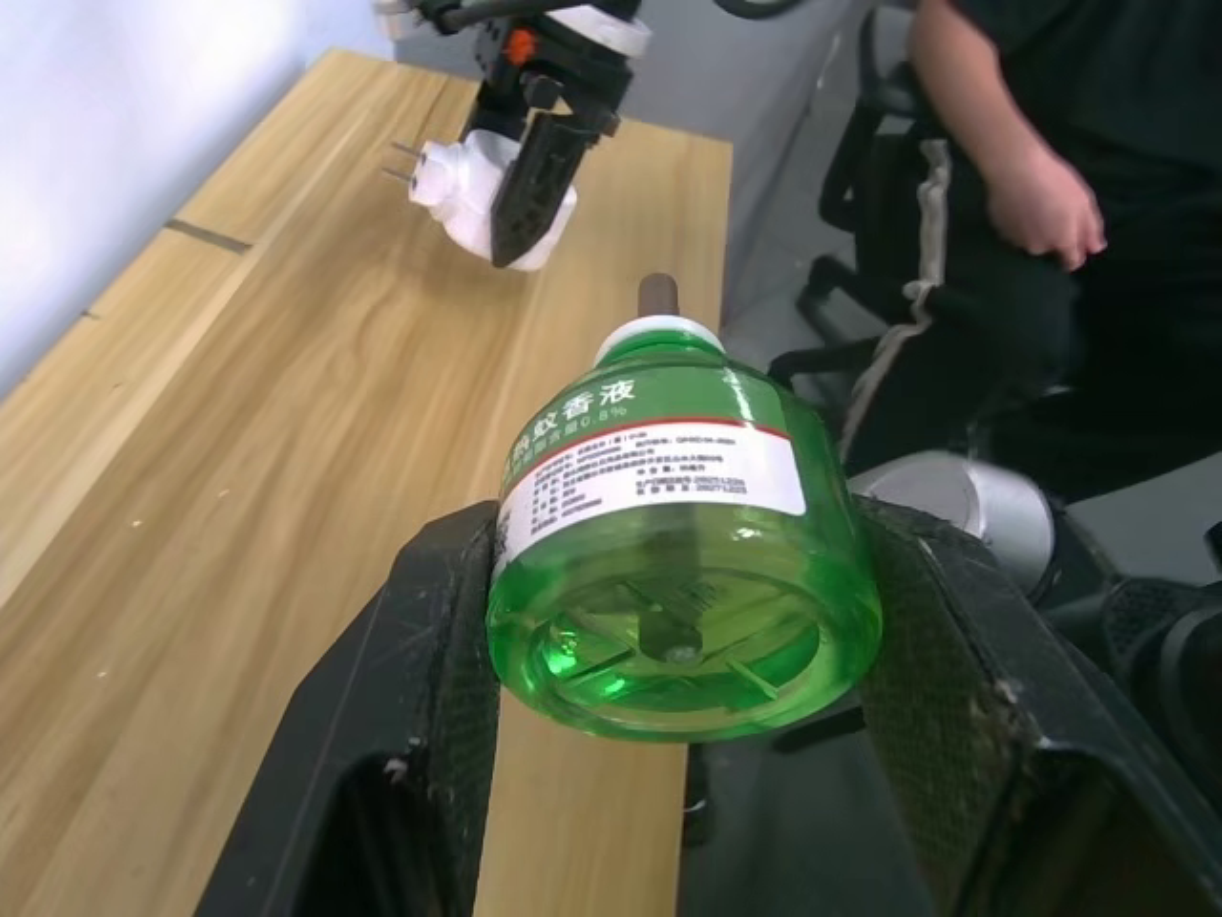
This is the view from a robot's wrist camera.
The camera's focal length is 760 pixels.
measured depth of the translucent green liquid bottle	7.0 cm
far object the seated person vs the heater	the seated person
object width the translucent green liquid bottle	4.8 cm
